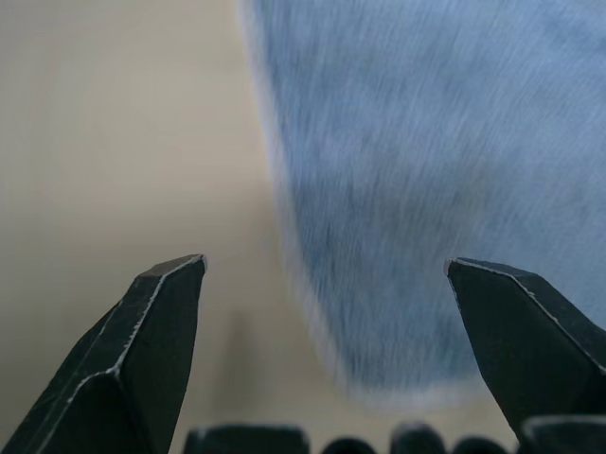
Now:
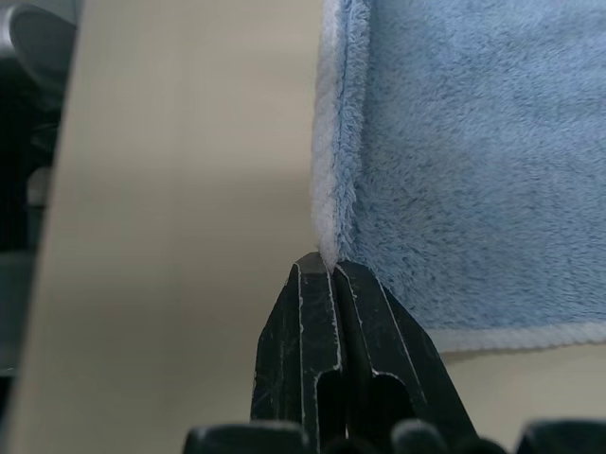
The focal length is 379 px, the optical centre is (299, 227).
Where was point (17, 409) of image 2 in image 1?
out of view
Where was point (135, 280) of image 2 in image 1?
out of view
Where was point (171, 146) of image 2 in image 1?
[30, 178]
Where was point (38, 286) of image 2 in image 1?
out of view
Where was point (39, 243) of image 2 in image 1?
out of view
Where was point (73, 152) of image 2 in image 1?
out of view
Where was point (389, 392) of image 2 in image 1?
on the gripper
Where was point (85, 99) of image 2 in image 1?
out of view
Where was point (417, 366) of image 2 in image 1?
on the gripper
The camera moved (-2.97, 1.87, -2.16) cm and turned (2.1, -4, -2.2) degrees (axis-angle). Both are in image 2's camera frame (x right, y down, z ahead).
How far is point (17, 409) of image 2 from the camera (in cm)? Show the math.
In image 1: out of view, so can't triangulate
Depth ≈ 12.5 cm
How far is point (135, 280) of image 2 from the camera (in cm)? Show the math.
In image 1: out of view, so can't triangulate
Depth ≈ 13.8 cm
